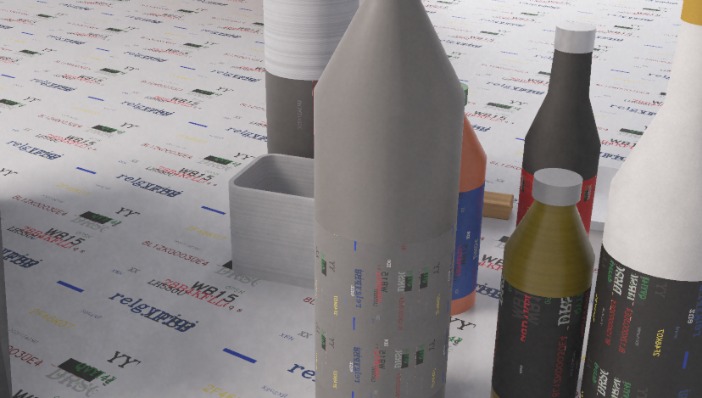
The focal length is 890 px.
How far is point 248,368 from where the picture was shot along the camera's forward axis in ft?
2.171

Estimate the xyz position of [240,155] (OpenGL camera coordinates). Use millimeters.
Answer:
(-131, 51, -1051)

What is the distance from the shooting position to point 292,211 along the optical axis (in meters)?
0.745

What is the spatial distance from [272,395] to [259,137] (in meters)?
0.527

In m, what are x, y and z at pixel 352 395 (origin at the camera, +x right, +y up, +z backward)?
(0.001, -0.123, -0.558)

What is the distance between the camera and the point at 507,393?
23.67 inches

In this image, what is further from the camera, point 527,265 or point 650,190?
point 527,265

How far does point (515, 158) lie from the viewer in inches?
41.52

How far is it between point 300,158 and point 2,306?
0.286 m

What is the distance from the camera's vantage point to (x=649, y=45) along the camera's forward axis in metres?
1.546

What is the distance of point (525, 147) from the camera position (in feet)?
2.346

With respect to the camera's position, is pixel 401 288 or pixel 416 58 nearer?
pixel 416 58

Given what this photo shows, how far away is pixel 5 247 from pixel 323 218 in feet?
1.427

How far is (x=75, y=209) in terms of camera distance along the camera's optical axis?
0.911m

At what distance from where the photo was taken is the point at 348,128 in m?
0.487

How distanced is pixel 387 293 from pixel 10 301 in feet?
1.245

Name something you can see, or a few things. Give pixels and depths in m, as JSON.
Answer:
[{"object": "bottle", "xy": [543, 297], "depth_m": 0.560}, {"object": "block", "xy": [498, 205], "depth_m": 0.895}]

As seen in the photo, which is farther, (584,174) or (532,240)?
(584,174)
